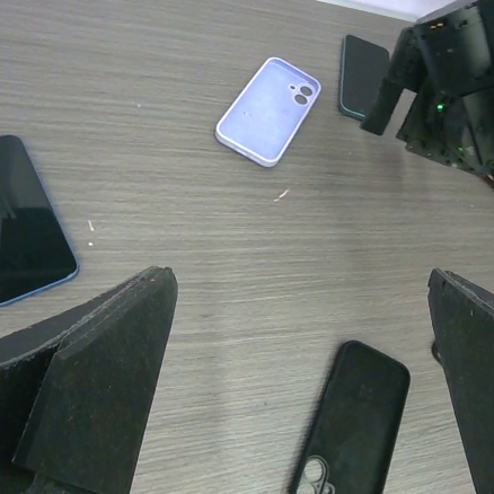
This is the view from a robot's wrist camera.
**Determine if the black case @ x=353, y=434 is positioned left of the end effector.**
No.

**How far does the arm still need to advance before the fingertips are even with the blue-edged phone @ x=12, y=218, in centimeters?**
15.9

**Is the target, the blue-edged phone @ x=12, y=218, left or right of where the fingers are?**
left

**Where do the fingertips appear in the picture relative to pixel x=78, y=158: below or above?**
Below.

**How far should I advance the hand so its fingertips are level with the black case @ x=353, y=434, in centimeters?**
2.5

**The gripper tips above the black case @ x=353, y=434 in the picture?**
Yes.

